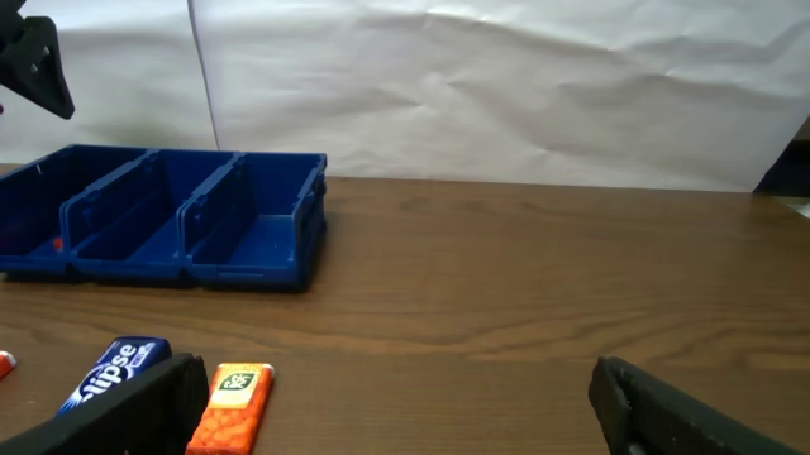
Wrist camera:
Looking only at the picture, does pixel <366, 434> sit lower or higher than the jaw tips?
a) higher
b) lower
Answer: b
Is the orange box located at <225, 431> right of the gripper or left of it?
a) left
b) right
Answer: a
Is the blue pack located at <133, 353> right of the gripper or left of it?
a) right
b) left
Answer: b
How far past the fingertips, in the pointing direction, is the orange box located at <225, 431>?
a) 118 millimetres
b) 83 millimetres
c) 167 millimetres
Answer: b
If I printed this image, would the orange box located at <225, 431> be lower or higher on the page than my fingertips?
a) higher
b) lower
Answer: b
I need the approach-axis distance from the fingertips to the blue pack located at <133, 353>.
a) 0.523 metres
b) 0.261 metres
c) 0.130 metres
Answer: c
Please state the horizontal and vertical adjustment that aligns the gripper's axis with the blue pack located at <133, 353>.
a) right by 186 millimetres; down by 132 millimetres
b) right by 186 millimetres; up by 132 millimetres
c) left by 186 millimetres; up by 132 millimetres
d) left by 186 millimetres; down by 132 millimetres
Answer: d
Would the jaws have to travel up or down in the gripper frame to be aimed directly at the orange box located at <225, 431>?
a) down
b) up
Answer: a
